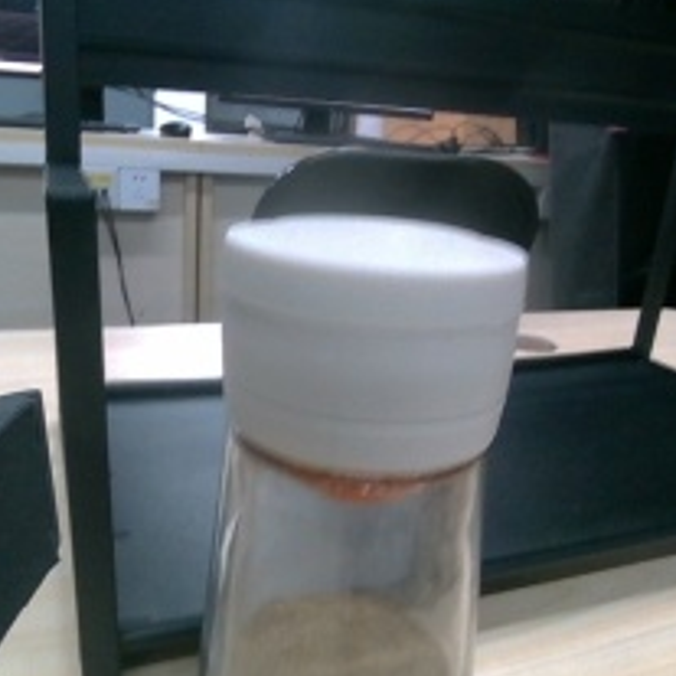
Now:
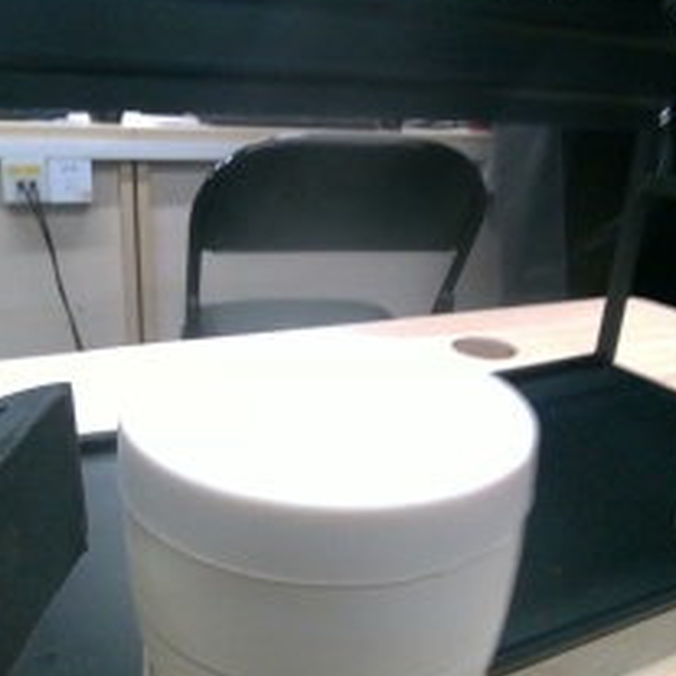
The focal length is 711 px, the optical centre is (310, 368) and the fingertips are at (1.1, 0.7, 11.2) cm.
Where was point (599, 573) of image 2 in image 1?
[613, 513]
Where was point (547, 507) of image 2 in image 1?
[574, 463]
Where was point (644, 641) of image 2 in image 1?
[651, 574]
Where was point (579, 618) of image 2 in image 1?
[590, 539]
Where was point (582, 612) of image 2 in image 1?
[593, 535]
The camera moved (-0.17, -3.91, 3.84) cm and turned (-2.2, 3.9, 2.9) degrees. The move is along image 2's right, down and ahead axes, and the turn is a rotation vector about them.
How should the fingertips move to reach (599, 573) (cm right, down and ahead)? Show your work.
Match in image 1: (613, 513)
Lens distortion: small
With the camera's turn undone = (613, 513) rotated by (2.2, -3.9, -2.9) degrees = (562, 468)
Parallax in y = 468 − 573 = -105 px
Pixels from centre = 468 − 368 = 100 px
Depth = (focal length × move down − pixels from centre × move ahead) / parallax = (711 × (-3.91) − 100 × 3.84) / (-105) = (-2780.01 − 384) / (-105) = -3164.01 / (-105) = 30.1 cm
Right of the camera = (x − centre x) × depth / focal length = (599 − 310) × 30.1 / 711 = 12.2 cm
Down from the camera = (y − centre y) × depth / focal length = (573 − 368) × 30.1 / 711 = 8.7 cm
Offset = (right, down, depth) − fingertips = (12.2, 8.7, 30.1) − (1.1, 0.7, 11.2) = (11.1, 8.0, 18.9) cm
Between the fingers? no
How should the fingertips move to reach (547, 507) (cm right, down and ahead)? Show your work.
Match in image 1: (574, 463)
Lens distortion: small
With the camera's turn undone = (574, 463) rotated by (2.2, -3.9, -2.9) degrees = (523, 422)
Parallax in y = 422 − 507 = -85 px
Pixels from centre = 422 − 368 = 54 px
Depth = (focal length × move down − pixels from centre × move ahead) / parallax = (711 × (-3.91) − 54 × 3.84) / (-85) = (-2780.01 − 207.36) / (-85) = -2987.37 / (-85) = 35.1 cm
Right of the camera = (x − centre x) × depth / focal length = (547 − 310) × 35.1 / 711 = 11.7 cm
Down from the camera = (y − centre y) × depth / focal length = (507 − 368) × 35.1 / 711 = 6.9 cm
Offset = (right, down, depth) − fingertips = (11.7, 6.9, 35.1) − (1.1, 0.7, 11.2) = (10.6, 6.2, 23.9) cm
Between the fingers? no
